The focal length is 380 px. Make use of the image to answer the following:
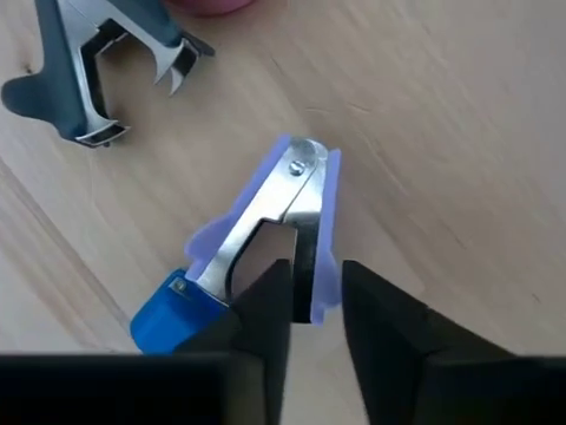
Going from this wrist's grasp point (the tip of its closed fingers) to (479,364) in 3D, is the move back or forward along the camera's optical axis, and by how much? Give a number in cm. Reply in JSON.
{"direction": "back", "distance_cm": 6.1}

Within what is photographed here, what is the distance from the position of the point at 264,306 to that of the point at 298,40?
0.086 meters

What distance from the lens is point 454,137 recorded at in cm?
12.1

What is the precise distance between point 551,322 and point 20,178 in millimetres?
191

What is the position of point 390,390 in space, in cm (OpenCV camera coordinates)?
(2.0, 3.3, 7.1)

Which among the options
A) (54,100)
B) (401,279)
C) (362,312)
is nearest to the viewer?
(362,312)

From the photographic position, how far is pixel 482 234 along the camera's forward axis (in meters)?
0.124

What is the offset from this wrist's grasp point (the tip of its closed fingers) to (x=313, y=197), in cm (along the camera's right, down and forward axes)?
(-0.2, -2.3, 0.4)

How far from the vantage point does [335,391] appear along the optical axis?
0.137m

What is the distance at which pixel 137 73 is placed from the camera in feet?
0.418

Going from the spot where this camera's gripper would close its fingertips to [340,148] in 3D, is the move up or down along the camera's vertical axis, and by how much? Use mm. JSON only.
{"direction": "up", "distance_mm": 39}

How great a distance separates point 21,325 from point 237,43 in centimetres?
13.2

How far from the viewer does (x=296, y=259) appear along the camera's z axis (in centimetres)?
11.1

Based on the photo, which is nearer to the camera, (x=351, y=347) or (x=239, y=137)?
(x=351, y=347)

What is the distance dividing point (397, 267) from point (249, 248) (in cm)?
5.1

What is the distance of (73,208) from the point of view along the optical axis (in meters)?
0.137

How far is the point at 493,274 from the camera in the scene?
0.126m

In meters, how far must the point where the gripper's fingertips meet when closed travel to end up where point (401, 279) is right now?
0.036

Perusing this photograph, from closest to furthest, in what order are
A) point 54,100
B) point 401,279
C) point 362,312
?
point 362,312, point 54,100, point 401,279

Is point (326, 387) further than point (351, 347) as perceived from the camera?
Yes

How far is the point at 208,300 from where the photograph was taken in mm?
120

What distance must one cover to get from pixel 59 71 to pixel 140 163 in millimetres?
36

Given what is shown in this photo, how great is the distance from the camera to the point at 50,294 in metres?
0.143

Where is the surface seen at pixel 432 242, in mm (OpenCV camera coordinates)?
(49, 10, 126)

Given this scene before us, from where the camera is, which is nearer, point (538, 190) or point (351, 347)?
point (351, 347)

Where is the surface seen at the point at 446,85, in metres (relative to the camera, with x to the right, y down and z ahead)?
(0.051, -0.039, 0.119)

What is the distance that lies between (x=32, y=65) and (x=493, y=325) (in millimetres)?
180
